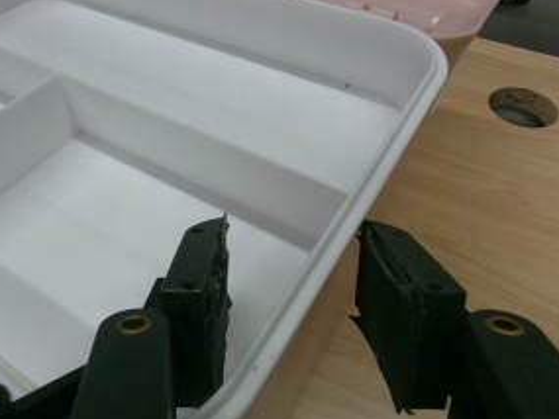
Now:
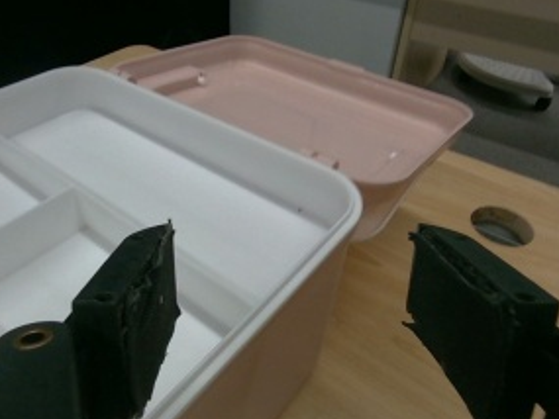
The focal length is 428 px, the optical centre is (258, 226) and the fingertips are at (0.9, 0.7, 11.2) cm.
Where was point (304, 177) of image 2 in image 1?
[356, 38]
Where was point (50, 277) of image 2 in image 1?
[48, 197]
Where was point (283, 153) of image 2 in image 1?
[325, 9]
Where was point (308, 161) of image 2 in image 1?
[364, 15]
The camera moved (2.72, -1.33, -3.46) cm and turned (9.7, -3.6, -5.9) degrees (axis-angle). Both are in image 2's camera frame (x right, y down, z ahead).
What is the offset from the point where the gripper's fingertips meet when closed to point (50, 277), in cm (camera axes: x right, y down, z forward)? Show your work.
Same point in image 1: (48, 197)
Lens distortion: small
Without the rotation = (48, 197) rotated by (-9.7, 3.6, 5.9) degrees = (81, 250)
Disparity in x = 81 - 50 = 31 px
Pixels from centre = 81 - 258 = -177 px
Depth = (focal length * move right - pixels from centre * move ahead) / disparity = (428 * 2.72 - (-177) * (-3.46)) / 31 = (1164.16 - 612.42) / 31 = 551.74 / 31 = 17.8 cm
Right of the camera = (x - centre x) * depth / focal length = (50 - 258) * 17.8 / 428 = -8.7 cm
Down from the camera = (y - centre y) * depth / focal length = (277 - 226) * 17.8 / 428 = 2.1 cm
Offset = (right, down, depth) - fingertips = (-8.7, 2.1, 17.8) - (0.9, 0.7, 11.2) = (-9.6, 1.4, 6.6) cm
Between the fingers? no
